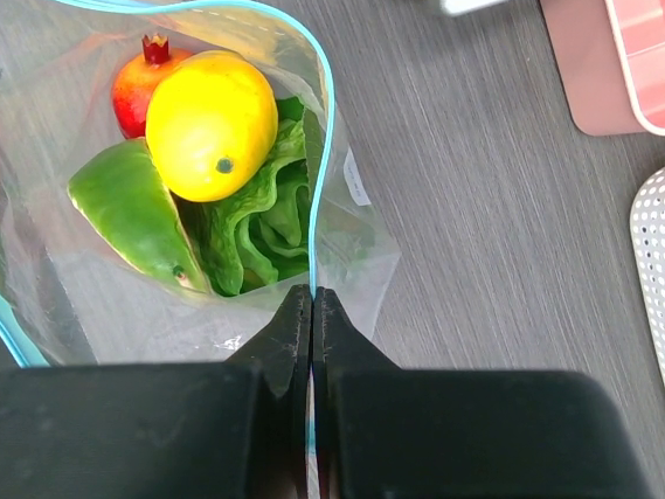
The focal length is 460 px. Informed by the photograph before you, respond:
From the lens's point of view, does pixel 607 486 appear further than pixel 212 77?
No

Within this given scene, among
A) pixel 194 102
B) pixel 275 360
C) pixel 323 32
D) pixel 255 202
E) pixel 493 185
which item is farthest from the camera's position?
pixel 493 185

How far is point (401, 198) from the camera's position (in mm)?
394

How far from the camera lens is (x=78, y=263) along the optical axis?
36.6 cm

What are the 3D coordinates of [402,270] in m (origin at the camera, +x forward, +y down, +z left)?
(0.401, 0.018, -0.061)

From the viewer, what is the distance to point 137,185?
0.652 feet

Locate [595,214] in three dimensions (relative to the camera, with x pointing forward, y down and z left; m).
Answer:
(0.418, -0.032, -0.240)

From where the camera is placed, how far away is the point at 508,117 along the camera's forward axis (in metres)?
0.397

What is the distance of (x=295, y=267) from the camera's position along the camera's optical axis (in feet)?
0.740

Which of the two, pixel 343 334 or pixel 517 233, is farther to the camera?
pixel 517 233

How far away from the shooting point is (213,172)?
192mm

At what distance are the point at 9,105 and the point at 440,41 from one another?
0.349 metres

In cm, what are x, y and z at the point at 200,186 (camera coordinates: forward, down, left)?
(19.4, -2.7, 5.6)

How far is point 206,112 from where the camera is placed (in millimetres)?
187

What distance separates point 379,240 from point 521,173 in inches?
5.54

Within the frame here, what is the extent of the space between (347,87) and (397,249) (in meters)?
0.143

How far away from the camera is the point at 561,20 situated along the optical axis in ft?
1.201

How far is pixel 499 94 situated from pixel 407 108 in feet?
0.272

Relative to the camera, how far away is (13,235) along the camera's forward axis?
359 millimetres

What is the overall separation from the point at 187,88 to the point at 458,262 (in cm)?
28.8

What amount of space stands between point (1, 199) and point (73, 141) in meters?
0.073

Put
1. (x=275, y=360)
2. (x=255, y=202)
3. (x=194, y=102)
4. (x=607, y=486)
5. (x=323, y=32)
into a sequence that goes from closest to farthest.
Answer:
(x=607, y=486), (x=275, y=360), (x=194, y=102), (x=255, y=202), (x=323, y=32)

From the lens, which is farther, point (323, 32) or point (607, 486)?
point (323, 32)
